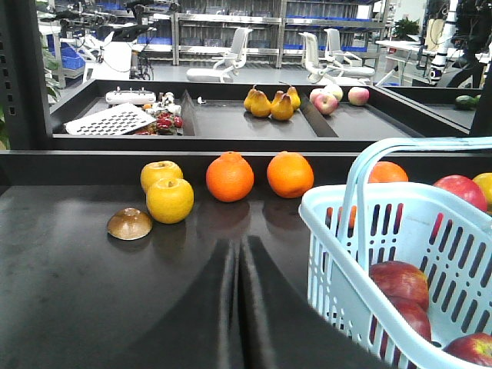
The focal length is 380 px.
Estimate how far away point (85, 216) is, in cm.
66.3
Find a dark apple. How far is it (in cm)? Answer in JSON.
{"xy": [398, 278], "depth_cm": 44.2}
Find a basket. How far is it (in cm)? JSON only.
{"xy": [419, 224], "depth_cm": 48.9}
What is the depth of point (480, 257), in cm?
41.7
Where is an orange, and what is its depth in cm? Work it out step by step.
Location: (229, 178)
Opposite edges: (215, 159), (244, 197)
Apparent size = sqrt((244 - 215)^2 + (197 - 159)^2) = 48 px
Actual size ≈ 9.1 cm
Depth = focal length * actual size / apparent size = 380 * 9.1 / 48 = 72.0 cm
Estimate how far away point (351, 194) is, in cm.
34.5
